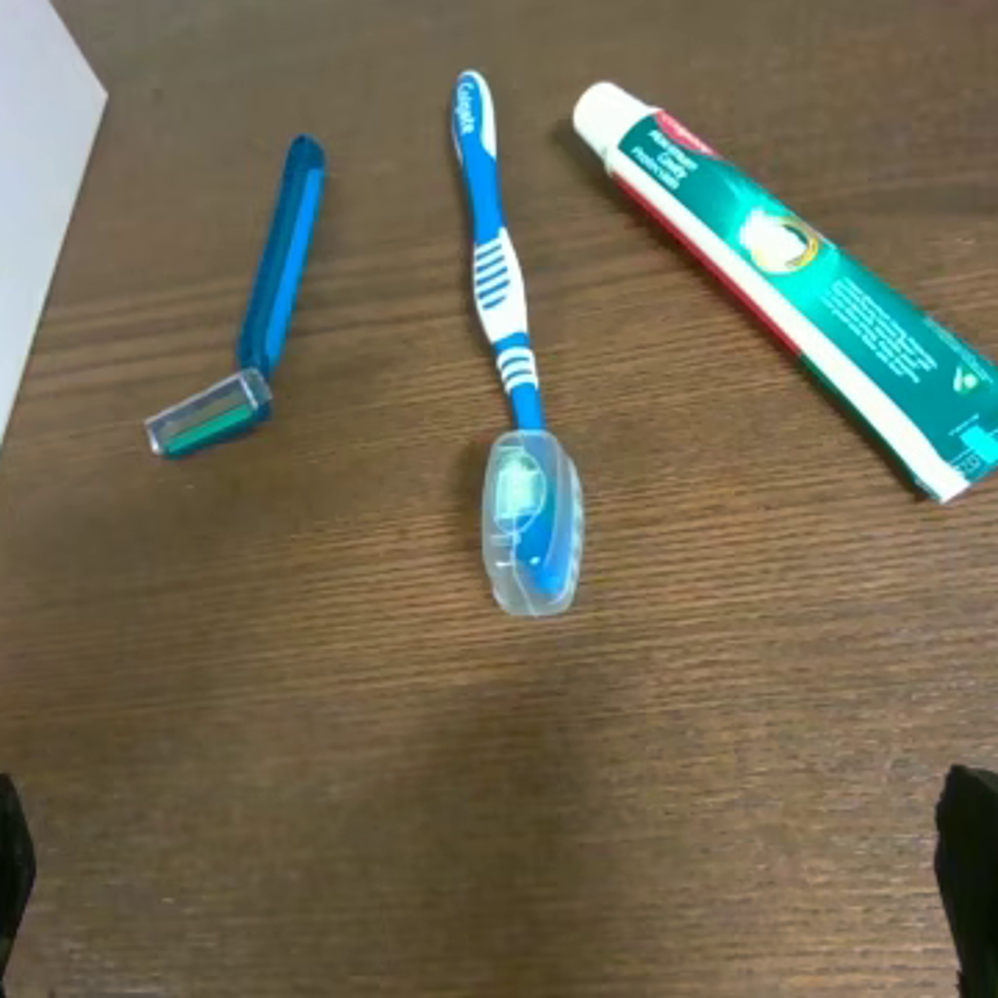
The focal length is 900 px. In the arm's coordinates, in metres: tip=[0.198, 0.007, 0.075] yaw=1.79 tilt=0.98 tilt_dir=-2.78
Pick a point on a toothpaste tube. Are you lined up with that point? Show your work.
Toothpaste tube: pixel (952, 414)
Spot straight below the gripper: (555, 914)
Offset right in the picture ≈ 0.091 m
Offset up in the picture ≈ 0.095 m
Picture right, in the arm's axes = (cos(yaw), sin(yaw)) = (cos(1.79), sin(1.79)) = (-0.217, 0.976)
Picture up, in the arm's axes = (-sin(yaw), cos(yaw)) = (-0.976, -0.217)
Move = offset right × picture right + offset up × picture up = 0.091 × (-0.217, 0.976) + 0.095 × (-0.976, -0.217) = (-0.112, 0.068) m
Goal = tip + move = (0.198, 0.007) + (-0.112, 0.068) = (0.086, 0.075) m
Distance to move = √((-0.112)² + 0.068²) = 0.131 m
Lined up (within 0.02 m)? 0.131 ≥ 0.02, so no
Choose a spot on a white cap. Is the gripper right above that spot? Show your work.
White cap: pixel (608, 112)
Spot straight below the gripper: (555, 914)
Offset right in the picture ≈ 0.027 m
Offset up in the picture ≈ 0.195 m
Picture right, in the arm's axes = (cos(yaw), sin(yaw)) = (cos(1.79), sin(1.79)) = (-0.217, 0.976)
Picture up, in the arm's axes = (-sin(yaw), cos(yaw)) = (-0.976, -0.217)
Move = offset right × picture right + offset up × picture up = 0.027 × (-0.217, 0.976) + 0.195 × (-0.976, -0.217) = (-0.196, -0.016) m
Goal = tip + move = (0.198, 0.007) + (-0.196, -0.016) = (0.002, -0.009) m
Distance to move = √((-0.196)² + (-0.016)²) = 0.197 m
Lined up (within 0.02 m)? 0.197 ≥ 0.02, so no
